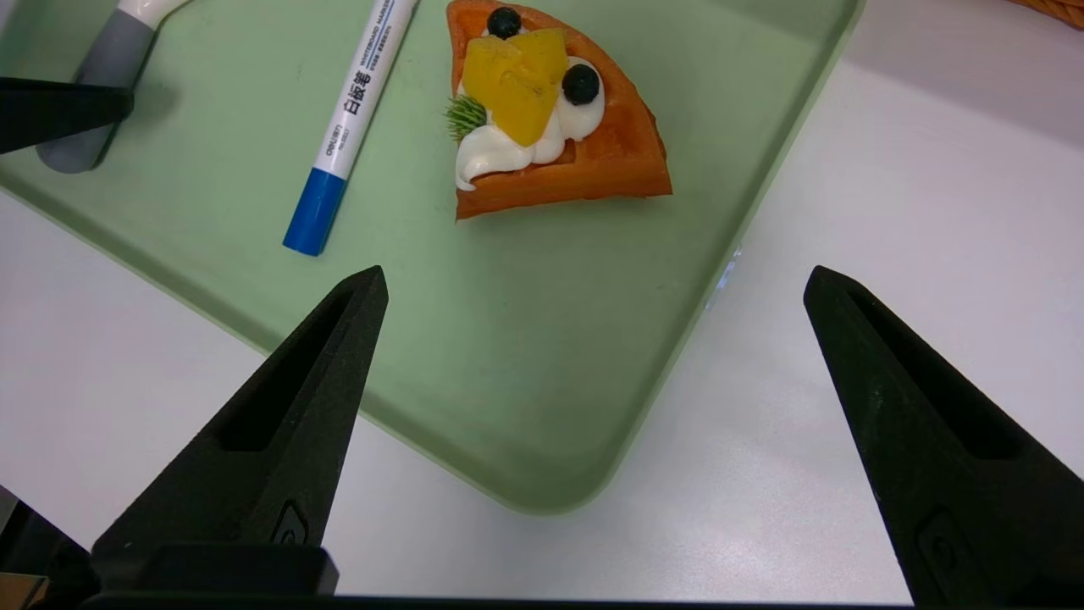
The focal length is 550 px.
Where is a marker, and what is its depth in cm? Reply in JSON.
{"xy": [306, 219], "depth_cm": 24.6}
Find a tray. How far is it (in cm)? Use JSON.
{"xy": [551, 293], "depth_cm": 23.8}
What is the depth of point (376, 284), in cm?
11.2
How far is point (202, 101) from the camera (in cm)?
27.5
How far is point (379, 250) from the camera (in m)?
0.25
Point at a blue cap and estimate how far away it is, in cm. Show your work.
Position in the image: (325, 187)
Endpoints: (300, 251), (330, 174)
Apparent size = √((330 − 300)² + (251 − 174)²) = 83 px
Real size ≈ 3.7 cm
Distance = focal length × real size / apparent size = 550 × 3.7 / 83 = 24.5 cm
